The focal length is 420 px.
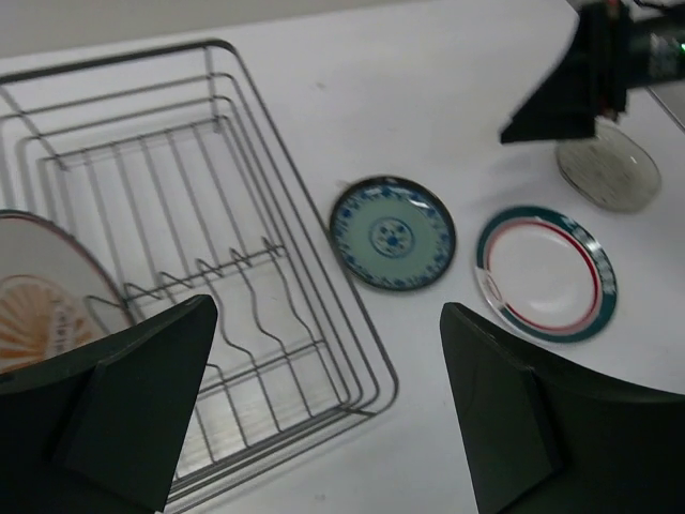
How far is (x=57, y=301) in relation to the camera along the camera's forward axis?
324mm

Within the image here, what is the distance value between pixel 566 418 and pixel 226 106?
1.849 ft

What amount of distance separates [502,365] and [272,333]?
0.358 meters

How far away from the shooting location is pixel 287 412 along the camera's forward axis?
1.306 feet

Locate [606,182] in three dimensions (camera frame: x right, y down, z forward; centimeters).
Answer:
(36.8, -10.9, 58.0)

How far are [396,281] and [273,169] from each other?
20.2cm

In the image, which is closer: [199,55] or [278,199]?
[278,199]

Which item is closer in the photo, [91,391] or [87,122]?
[91,391]

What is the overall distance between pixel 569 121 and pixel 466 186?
0.637ft

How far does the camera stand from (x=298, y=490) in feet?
1.222

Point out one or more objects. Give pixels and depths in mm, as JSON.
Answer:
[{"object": "free tines", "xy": [230, 260], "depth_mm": 455}]

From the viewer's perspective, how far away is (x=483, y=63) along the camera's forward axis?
65.4 cm

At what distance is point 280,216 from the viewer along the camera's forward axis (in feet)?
1.597

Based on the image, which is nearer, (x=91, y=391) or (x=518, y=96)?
(x=91, y=391)

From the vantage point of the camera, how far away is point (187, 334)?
127 mm

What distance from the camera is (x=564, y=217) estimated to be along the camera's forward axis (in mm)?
532

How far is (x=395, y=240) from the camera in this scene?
19.39 inches

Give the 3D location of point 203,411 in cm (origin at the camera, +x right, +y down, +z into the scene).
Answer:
(-12.8, 13.9, 38.7)
